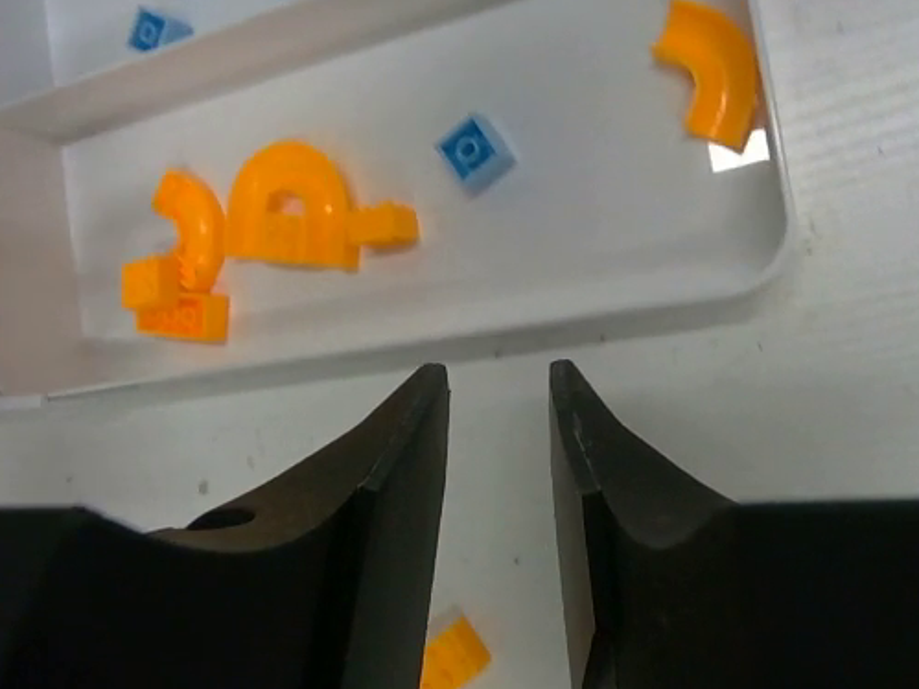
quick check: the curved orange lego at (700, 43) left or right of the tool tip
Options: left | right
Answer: right
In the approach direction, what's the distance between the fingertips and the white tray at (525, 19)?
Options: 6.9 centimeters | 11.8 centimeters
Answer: 11.8 centimeters
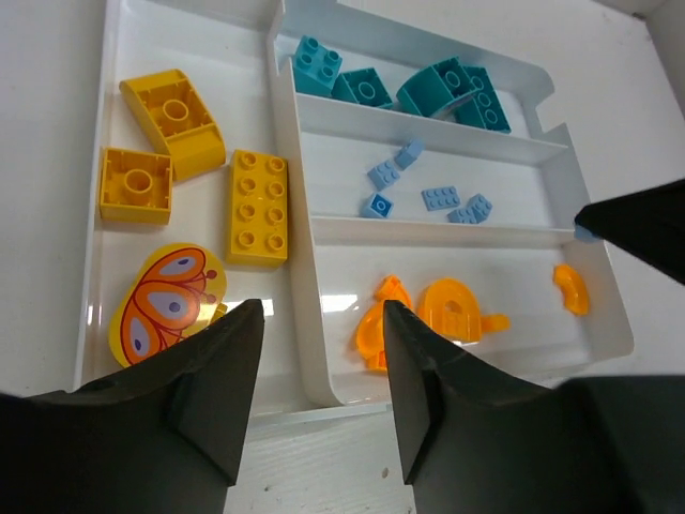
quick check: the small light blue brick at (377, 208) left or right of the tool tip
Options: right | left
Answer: right
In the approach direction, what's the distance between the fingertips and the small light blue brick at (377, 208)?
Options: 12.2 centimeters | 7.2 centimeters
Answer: 12.2 centimeters
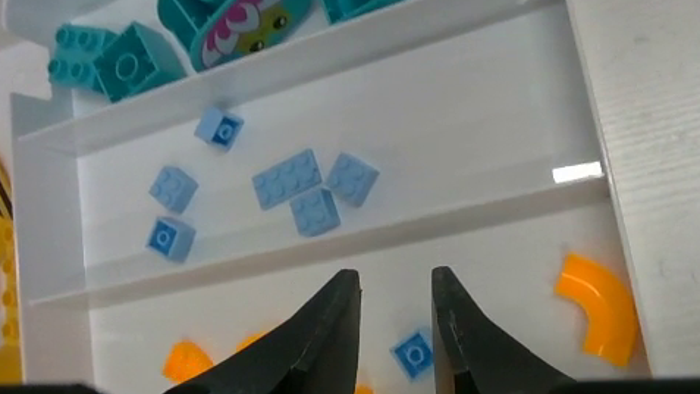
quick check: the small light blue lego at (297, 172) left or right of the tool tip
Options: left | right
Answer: left
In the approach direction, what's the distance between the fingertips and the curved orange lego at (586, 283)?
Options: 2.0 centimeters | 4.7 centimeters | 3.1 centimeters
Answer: 3.1 centimeters
